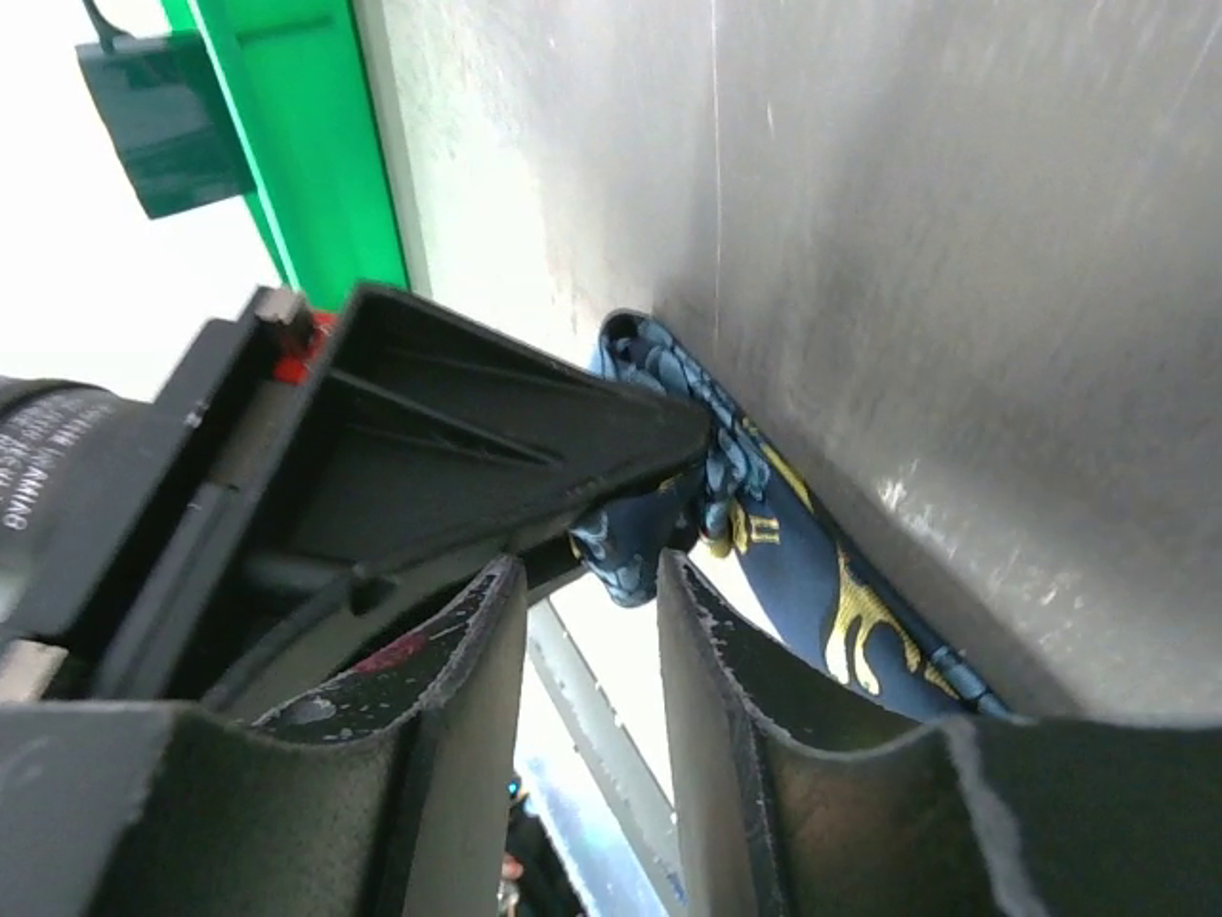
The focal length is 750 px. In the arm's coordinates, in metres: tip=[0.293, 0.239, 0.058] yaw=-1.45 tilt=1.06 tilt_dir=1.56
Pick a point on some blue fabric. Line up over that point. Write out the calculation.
Blue fabric: at (745, 501)
Spot straight below the gripper: (751, 496)
Error right in the image ≈ 0.000 m
Error up in the image ≈ -0.003 m
Image right, in the arm's axes = (cos(yaw), sin(yaw)) = (cos(-1.45), sin(-1.45)) = (0.121, -0.993)
Image up, in the arm's axes = (-sin(yaw), cos(yaw)) = (0.993, 0.121)
Move = error right × image right + error up × image up = 0.000 × (0.121, -0.993) + (-0.003) × (0.993, 0.121) = (-0.003, 0.000) m
Goal = tip + move = (0.293, 0.239) + (-0.003, 0.000) = (0.290, 0.239) m
Distance to move = √((-0.003)² + 0.000²) = 0.003 m
Already lined up (within 0.02 m)? 0.003 < 0.02, so yes
